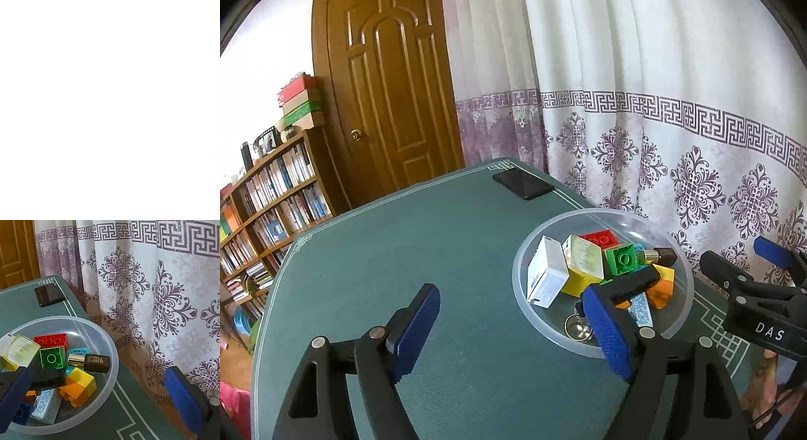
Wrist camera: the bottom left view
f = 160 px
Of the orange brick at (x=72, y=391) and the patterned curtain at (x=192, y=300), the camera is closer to the orange brick.
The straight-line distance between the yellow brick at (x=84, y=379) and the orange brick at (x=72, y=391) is 22 millimetres.
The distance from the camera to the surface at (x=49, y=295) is 480 millimetres.
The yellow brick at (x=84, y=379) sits 202 millimetres from the camera.
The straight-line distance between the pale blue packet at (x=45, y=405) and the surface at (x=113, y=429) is 90 millimetres.
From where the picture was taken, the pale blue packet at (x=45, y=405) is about 173 millimetres away.
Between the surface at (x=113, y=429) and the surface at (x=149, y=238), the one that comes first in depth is the surface at (x=113, y=429).
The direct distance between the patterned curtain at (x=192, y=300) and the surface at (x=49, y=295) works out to 413 millimetres.
